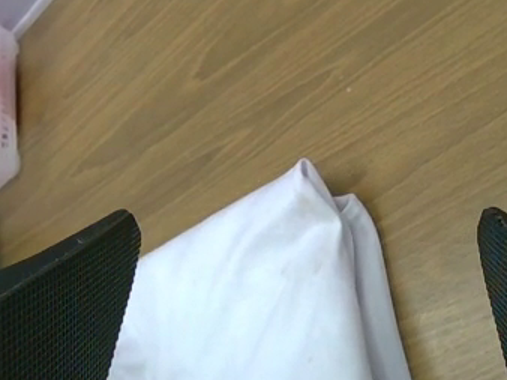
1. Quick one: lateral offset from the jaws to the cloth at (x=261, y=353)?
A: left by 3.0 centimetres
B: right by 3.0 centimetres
A
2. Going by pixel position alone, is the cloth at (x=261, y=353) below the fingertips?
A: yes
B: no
A
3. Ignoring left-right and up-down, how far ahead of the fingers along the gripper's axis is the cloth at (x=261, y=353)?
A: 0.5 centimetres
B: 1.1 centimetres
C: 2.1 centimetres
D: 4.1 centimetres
D
